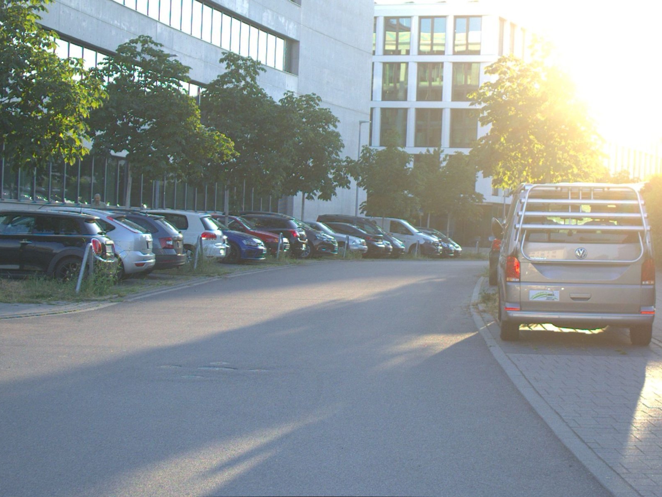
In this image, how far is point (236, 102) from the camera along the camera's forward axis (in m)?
43.4

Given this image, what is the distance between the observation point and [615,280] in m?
16.8

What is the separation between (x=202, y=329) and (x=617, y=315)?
5656mm

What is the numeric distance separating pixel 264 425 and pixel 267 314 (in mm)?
11254

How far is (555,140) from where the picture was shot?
2219 centimetres

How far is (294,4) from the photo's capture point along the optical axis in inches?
2665

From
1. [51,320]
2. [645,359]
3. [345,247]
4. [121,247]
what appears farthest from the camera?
[345,247]

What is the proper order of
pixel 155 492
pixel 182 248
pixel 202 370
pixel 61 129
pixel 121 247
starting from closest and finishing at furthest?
1. pixel 155 492
2. pixel 202 370
3. pixel 61 129
4. pixel 121 247
5. pixel 182 248

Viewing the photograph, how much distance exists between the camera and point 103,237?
1023 inches

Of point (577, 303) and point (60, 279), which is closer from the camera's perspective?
point (577, 303)

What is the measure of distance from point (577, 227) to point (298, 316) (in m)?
6.13

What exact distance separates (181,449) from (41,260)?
16952 millimetres

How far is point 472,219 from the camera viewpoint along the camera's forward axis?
78.4 metres

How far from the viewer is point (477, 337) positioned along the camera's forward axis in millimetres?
18558

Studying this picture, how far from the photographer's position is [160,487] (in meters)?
8.09

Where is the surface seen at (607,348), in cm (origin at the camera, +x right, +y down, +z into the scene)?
(334, 120, 1720)

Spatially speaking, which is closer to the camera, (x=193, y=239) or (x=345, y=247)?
(x=193, y=239)

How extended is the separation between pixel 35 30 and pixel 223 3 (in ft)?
119

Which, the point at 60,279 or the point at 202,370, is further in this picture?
the point at 60,279

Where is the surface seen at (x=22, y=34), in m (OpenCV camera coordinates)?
(-5.13, -3.54, 23.53)

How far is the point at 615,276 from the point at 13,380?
7.41 meters

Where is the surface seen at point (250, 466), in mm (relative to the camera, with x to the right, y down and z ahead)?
(-504, 1352, 8855)

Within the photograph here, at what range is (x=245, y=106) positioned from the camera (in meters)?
44.1
